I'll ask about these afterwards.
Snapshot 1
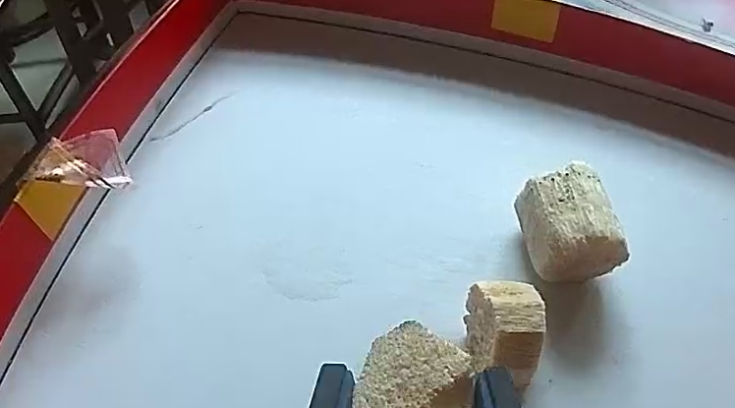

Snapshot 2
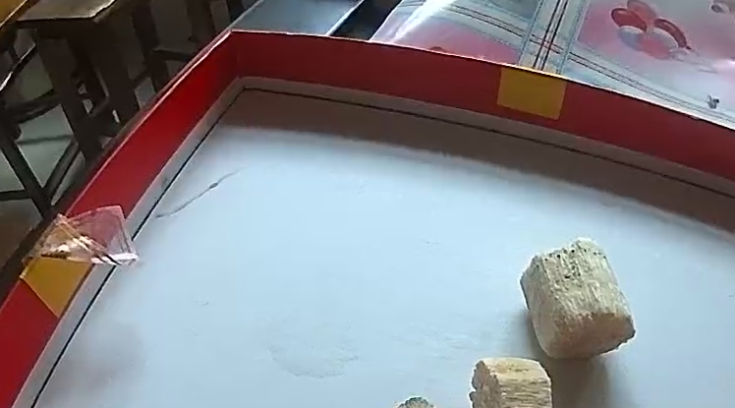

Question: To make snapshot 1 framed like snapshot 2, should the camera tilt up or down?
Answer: Up.

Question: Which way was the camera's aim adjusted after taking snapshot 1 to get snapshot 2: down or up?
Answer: Up.

